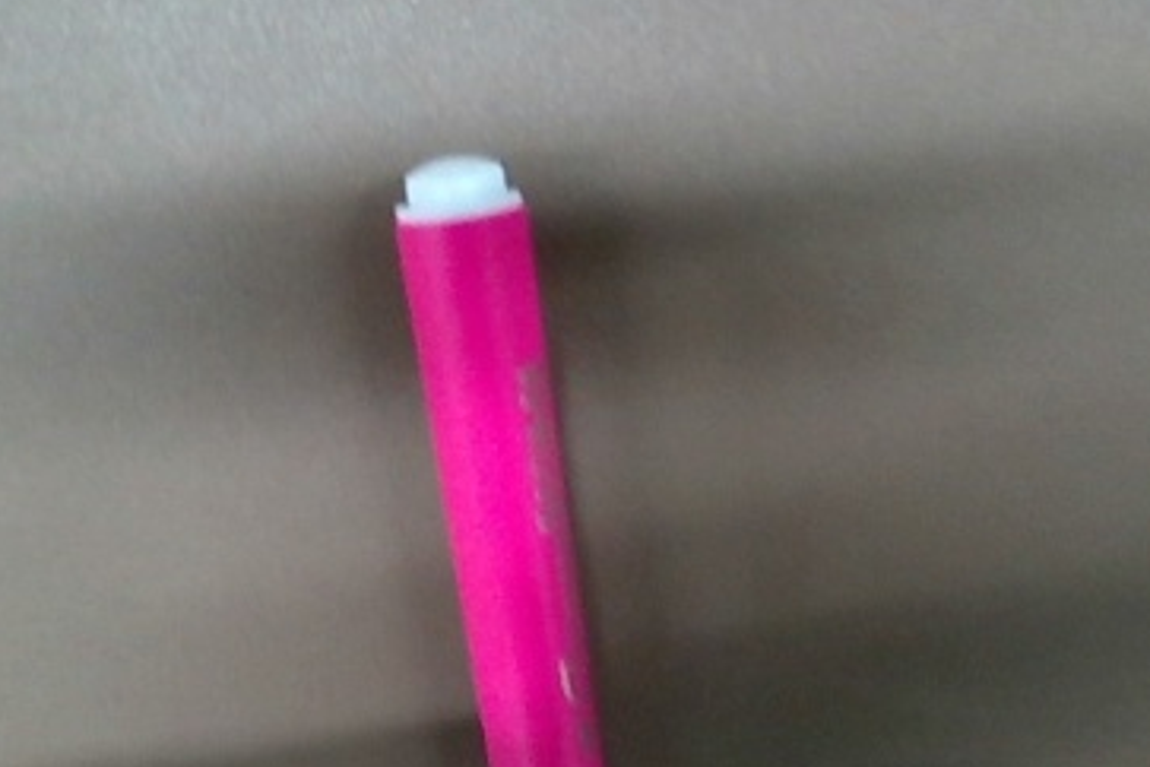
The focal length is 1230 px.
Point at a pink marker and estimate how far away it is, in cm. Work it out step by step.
Location: (464, 226)
Opposite edges: (465, 636), (581, 620)
Size in the image = √((581 - 465)² + (636 - 620)²) = 117 px
Actual size ≈ 1.5 cm
Distance = focal length · actual size / size in the image = 1230 · 1.5 / 117 = 15.8 cm
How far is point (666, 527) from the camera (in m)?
0.167
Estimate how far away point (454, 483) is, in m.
0.154
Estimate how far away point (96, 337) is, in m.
0.156
